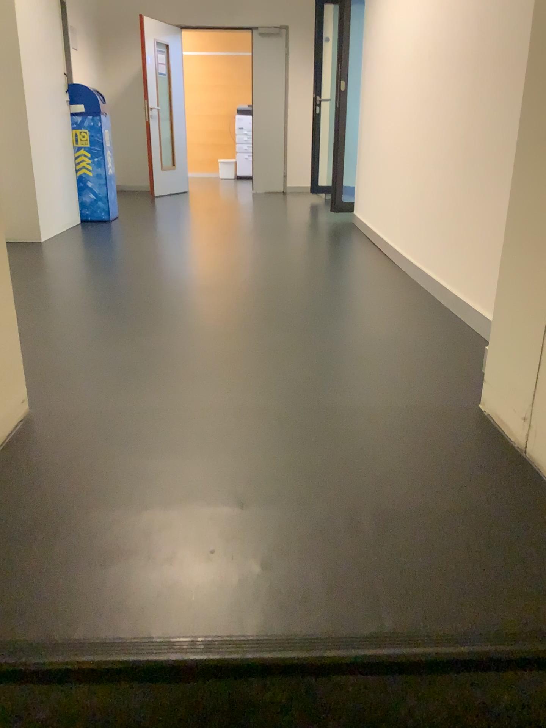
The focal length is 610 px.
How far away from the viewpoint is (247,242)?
13.9ft

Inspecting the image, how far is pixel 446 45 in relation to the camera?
2658mm

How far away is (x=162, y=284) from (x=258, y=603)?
2265 millimetres

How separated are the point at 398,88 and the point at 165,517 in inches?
125

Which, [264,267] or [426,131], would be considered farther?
[264,267]

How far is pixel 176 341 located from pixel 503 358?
3.78ft

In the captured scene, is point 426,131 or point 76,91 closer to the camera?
point 426,131

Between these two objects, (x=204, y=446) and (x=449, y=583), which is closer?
(x=449, y=583)

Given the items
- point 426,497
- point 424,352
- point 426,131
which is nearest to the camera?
point 426,497

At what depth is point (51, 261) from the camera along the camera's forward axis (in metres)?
3.58

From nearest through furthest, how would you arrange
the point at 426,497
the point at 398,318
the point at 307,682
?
the point at 307,682 < the point at 426,497 < the point at 398,318

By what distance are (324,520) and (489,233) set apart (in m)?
1.49

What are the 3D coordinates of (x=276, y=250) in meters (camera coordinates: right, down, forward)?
(0.03, -0.69, 3.93)

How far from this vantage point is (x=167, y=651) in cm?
87

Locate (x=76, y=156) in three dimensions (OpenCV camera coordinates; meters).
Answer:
(-1.55, -1.58, 4.80)

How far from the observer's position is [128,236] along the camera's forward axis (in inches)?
177

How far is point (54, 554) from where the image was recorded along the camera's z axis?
3.51 ft

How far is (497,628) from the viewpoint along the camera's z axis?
3.00 ft

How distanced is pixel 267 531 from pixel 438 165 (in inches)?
87.2

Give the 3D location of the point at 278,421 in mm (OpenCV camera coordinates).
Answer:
(18, 170, 1583)

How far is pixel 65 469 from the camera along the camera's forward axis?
4.41ft

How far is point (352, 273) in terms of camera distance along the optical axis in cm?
333

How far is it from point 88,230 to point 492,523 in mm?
4277
